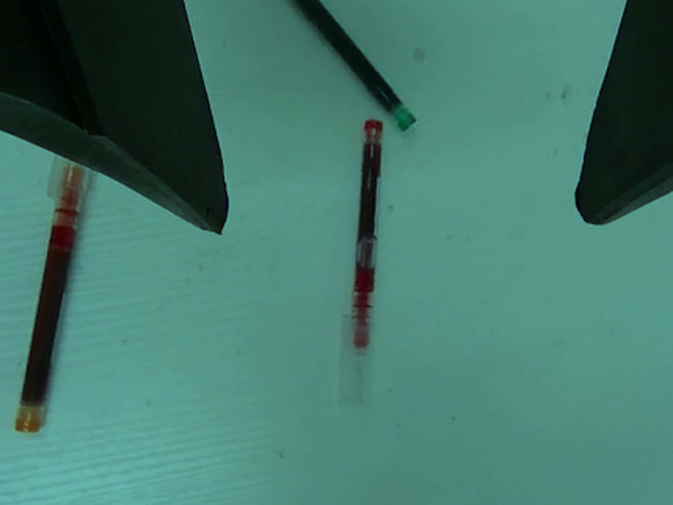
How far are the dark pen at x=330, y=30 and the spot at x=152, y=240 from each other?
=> 5.3 inches
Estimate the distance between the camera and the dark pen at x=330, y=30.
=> 12.4 inches
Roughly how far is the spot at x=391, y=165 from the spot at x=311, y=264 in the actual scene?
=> 2.6 inches
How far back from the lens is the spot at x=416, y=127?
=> 12.8 inches
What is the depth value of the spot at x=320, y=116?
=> 12.3 inches
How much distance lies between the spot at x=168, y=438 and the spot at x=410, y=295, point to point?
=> 5.2 inches
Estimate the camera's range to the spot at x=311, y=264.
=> 11.9 inches
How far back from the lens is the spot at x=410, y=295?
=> 12.3 inches
